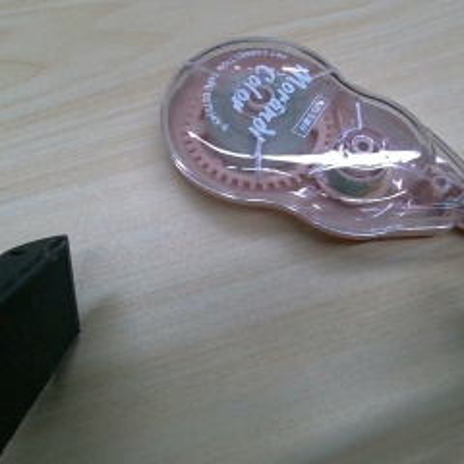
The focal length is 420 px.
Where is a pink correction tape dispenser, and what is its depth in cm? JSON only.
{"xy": [298, 145], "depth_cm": 10.5}
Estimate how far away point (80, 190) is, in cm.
11.7
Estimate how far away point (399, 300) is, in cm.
10.3
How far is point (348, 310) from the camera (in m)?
0.102
